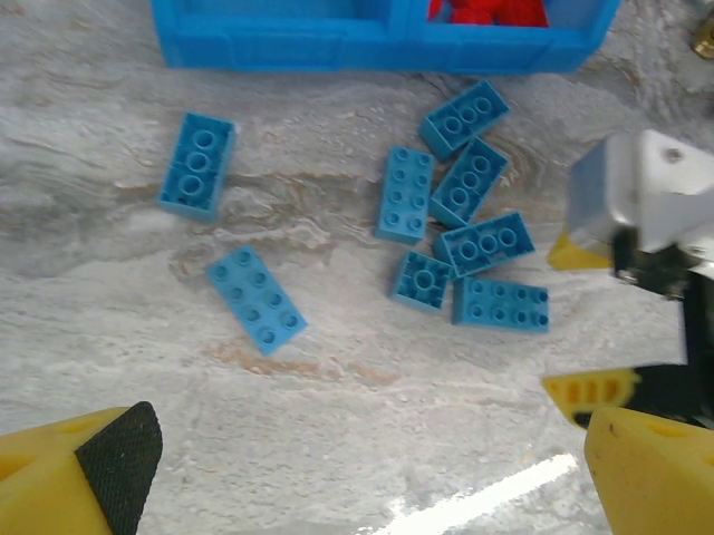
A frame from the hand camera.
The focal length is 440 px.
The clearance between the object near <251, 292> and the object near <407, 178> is 72 millimetres.
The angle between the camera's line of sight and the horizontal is 73 deg.
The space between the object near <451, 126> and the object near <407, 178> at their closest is 11 millimetres.
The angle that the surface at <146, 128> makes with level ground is 0 deg.
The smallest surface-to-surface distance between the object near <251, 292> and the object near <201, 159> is 25 millimetres.
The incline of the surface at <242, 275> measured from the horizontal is 2 deg.
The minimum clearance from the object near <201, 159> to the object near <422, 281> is 118 millimetres.
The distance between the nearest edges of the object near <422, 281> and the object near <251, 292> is 56 millimetres.
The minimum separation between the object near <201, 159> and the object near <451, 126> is 130 millimetres.
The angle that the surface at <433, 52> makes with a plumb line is 7 deg.
